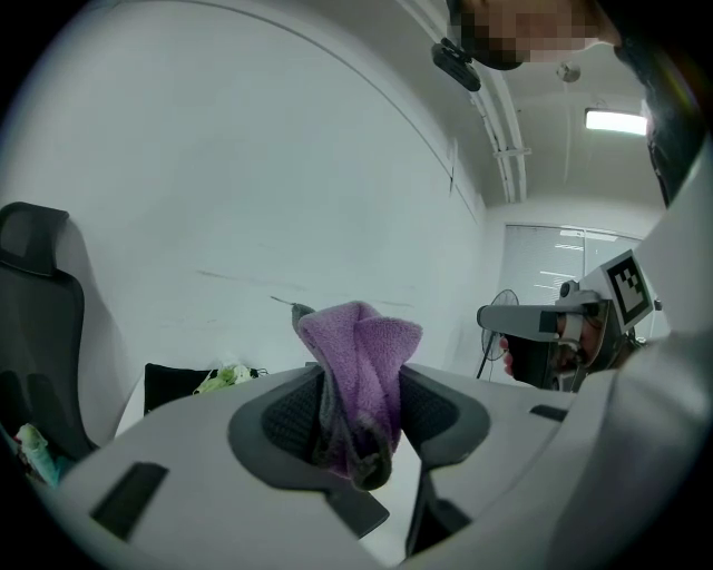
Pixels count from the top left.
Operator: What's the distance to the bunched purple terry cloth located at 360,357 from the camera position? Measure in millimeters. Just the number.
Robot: 94
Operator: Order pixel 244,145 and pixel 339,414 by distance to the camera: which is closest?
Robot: pixel 339,414
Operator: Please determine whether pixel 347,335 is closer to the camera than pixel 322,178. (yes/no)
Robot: yes
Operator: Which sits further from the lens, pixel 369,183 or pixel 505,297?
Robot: pixel 505,297
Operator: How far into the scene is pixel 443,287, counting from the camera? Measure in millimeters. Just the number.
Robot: 1263
